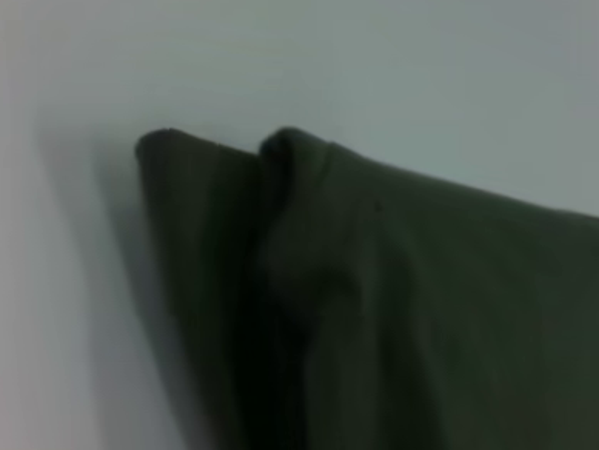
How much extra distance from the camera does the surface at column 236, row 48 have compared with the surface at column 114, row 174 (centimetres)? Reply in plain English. Subtracting the depth of the surface at column 114, row 174 from that of the surface at column 236, row 48 gives 5 centimeters.
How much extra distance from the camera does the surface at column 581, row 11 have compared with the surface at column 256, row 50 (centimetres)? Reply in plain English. Subtracting the depth of the surface at column 256, row 50 from that of the surface at column 581, row 11 gives 14 centimeters.
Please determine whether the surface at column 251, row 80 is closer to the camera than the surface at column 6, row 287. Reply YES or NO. NO
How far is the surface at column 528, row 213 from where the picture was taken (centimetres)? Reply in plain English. The camera is separated from the surface at column 528, row 213 by 30 centimeters.
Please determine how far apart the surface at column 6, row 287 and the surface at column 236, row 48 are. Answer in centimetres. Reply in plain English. The estimated distance from the surface at column 236, row 48 to the surface at column 6, row 287 is 11 centimeters.
